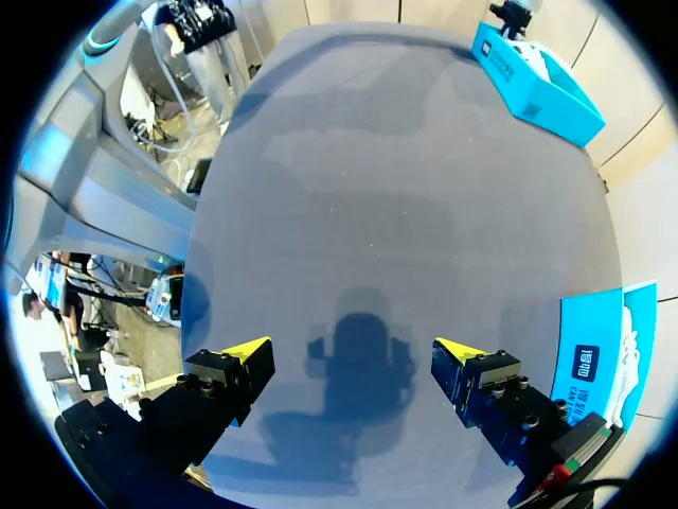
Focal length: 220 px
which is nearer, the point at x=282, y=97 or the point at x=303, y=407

The point at x=303, y=407.

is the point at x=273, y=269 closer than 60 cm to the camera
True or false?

True

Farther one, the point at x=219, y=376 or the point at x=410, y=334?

The point at x=410, y=334 is further away.

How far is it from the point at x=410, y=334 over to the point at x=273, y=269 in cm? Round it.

approx 20 cm

